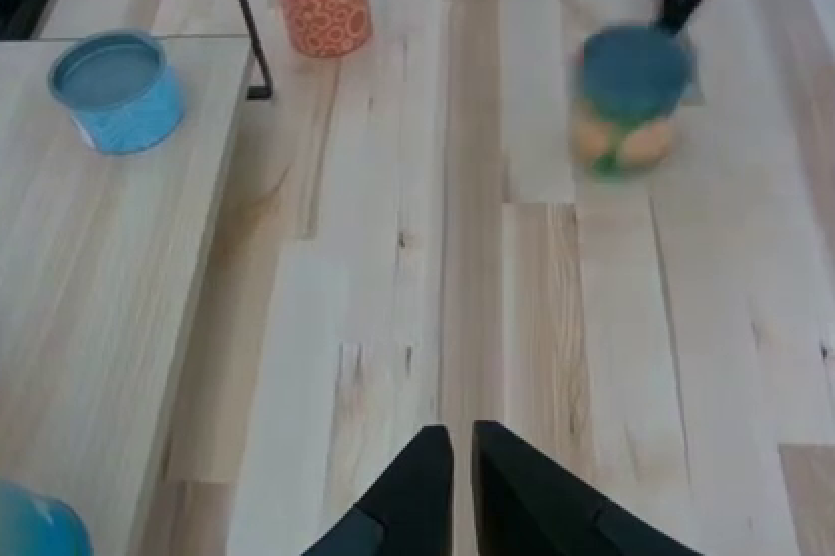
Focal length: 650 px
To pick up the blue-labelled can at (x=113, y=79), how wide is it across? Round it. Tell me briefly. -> Roughly 0.06 m.
